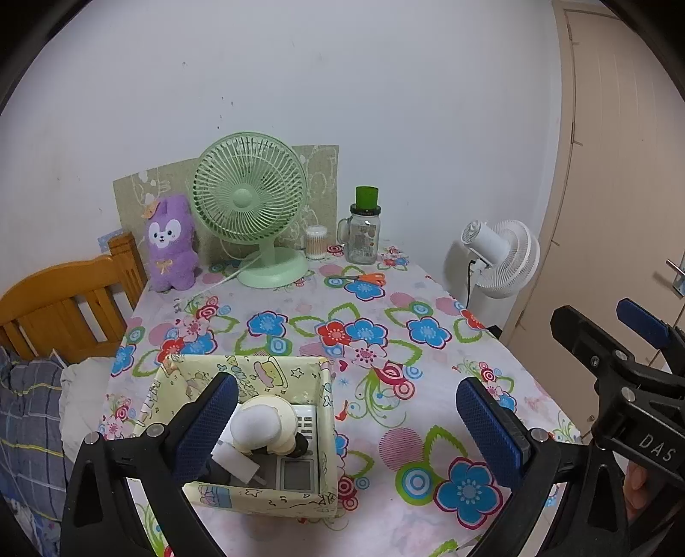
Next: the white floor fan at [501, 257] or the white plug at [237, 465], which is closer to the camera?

the white plug

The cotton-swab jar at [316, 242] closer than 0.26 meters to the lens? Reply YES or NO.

NO

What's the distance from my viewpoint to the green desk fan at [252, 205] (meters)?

roughly 0.404 meters

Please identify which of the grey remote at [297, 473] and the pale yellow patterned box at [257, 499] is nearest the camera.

the pale yellow patterned box

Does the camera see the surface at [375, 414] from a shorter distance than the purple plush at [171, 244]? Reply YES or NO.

YES

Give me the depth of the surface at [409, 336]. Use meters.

roughly 0.442 meters

